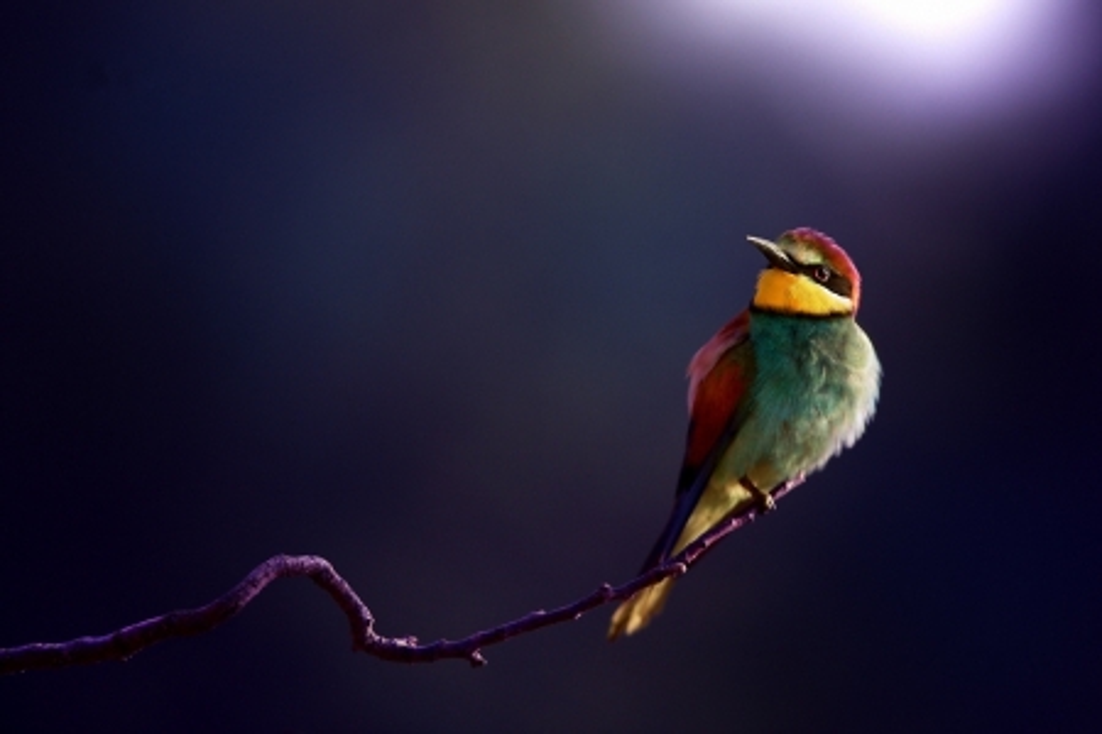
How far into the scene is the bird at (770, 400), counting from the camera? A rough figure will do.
77 centimetres
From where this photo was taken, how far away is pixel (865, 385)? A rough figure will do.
78 centimetres
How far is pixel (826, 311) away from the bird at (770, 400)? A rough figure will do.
5 centimetres
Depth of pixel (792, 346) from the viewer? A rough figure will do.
77 centimetres
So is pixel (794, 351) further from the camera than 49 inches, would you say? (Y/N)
N
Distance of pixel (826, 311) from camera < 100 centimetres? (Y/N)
Y
